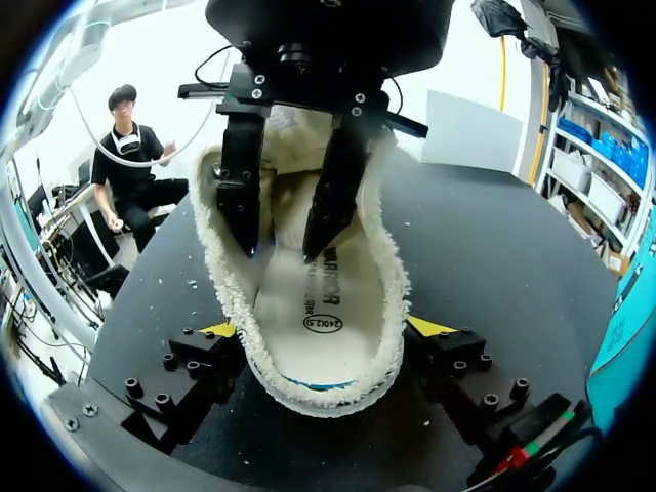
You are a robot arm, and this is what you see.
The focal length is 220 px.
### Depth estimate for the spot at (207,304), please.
Around 132 millimeters.

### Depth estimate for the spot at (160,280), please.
Around 148 millimeters.

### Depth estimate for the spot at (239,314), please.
Around 80 millimeters.

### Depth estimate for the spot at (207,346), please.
Around 66 millimeters.

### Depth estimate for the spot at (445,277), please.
Around 148 millimeters.

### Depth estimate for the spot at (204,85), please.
Around 73 millimeters.

